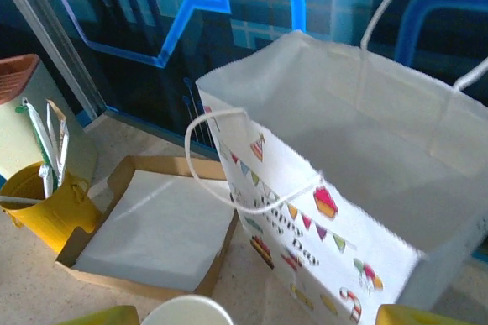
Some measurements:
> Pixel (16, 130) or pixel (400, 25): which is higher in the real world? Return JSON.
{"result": "pixel (400, 25)"}
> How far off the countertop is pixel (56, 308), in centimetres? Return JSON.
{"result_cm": 0.0}
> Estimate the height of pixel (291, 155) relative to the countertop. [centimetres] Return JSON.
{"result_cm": 26.7}
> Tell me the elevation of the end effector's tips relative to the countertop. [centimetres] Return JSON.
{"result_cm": 31.5}
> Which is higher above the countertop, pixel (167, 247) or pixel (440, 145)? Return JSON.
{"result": "pixel (440, 145)"}
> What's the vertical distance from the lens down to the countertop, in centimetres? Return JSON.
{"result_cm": 40.9}
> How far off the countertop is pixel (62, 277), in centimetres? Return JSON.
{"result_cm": 0.0}
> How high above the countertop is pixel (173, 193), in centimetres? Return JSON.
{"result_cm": 2.1}
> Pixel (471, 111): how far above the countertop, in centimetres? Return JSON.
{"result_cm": 27.1}
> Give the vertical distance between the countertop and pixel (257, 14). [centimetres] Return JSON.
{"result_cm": 25.0}
